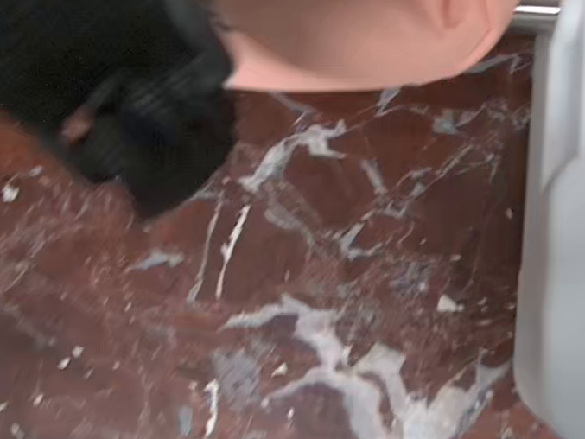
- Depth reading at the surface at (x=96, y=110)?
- 8.0 centimeters
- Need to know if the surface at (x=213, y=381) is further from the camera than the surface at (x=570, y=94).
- Yes
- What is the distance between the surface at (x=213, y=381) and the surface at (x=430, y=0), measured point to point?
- 14.3 centimeters
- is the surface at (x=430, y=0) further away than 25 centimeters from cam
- No
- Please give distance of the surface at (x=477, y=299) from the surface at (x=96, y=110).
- 15.0 centimeters
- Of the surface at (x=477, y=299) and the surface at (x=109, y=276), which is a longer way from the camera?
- The surface at (x=109, y=276)
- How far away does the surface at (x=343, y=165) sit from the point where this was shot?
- 21.2 centimeters
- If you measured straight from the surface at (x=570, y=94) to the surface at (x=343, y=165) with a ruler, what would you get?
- 8.4 centimeters
